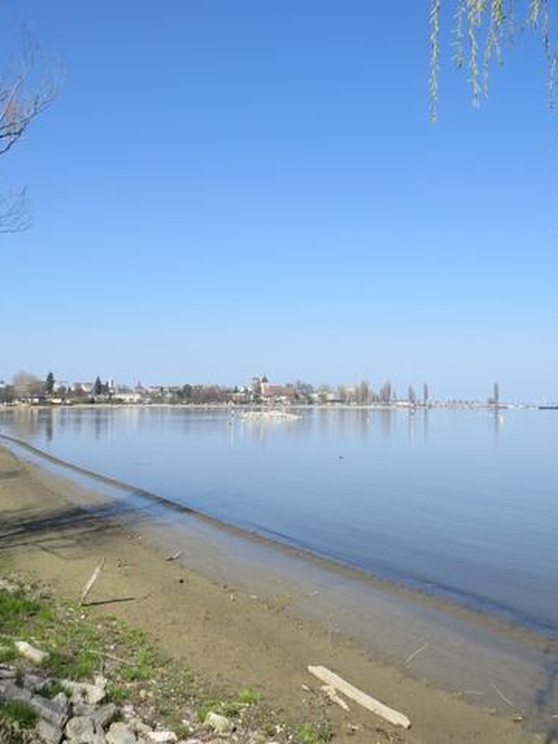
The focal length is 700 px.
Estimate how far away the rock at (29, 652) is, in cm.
791.6
